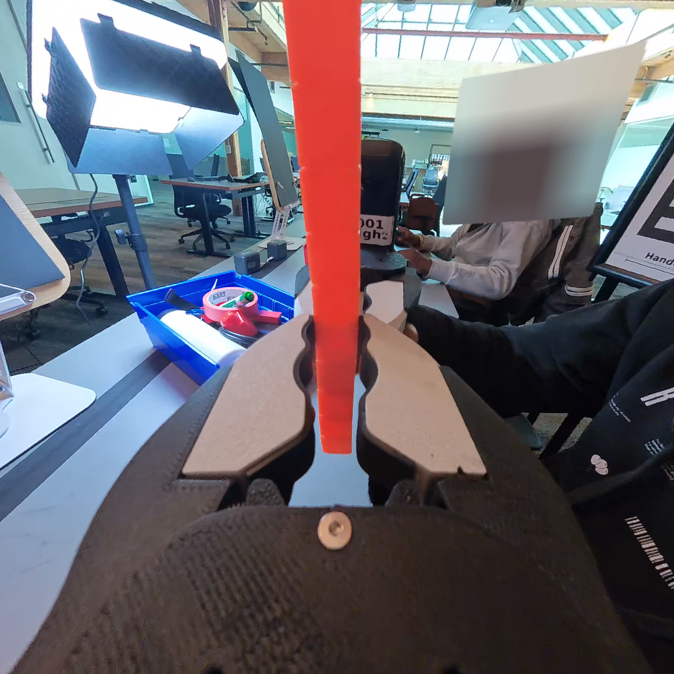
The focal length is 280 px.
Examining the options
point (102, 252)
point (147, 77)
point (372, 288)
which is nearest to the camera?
point (372, 288)

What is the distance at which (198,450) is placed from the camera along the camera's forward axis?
0.220ft

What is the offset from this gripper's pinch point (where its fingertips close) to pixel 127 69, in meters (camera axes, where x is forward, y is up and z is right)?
(0.185, 0.302, -0.244)

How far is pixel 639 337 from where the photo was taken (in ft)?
0.989

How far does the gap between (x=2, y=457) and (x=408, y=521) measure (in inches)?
19.73

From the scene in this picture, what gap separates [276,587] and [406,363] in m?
0.068

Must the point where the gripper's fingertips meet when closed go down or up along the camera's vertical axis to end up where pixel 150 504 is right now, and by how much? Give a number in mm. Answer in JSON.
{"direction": "down", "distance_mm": 43}

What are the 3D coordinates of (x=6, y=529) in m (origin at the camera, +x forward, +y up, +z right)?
(0.272, -0.185, -0.317)

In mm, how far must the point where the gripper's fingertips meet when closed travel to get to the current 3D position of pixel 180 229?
4986

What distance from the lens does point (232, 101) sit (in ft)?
1.385

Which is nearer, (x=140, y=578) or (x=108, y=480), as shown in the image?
(x=140, y=578)

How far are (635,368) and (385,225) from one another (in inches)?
12.22

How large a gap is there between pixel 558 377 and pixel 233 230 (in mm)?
4767

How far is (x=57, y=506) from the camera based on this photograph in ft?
0.960

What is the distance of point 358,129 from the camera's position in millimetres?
84

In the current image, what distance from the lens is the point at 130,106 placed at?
1.540 feet

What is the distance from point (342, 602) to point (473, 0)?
211.29 inches

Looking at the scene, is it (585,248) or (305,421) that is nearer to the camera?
(305,421)

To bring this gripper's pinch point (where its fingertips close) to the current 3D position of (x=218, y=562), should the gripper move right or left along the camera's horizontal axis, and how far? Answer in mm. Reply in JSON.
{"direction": "left", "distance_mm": 19}

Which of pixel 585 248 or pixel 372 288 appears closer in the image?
pixel 372 288

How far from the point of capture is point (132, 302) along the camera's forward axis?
481 millimetres

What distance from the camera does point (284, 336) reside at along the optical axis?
10.8 cm

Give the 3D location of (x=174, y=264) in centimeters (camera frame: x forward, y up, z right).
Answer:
(297.8, 76.3, -171.0)

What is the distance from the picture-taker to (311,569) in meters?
0.045

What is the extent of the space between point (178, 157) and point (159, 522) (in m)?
4.209

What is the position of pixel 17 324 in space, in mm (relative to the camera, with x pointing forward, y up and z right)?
(1806, 80, -2044)

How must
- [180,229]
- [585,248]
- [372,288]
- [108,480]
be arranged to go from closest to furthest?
[372,288]
[108,480]
[585,248]
[180,229]
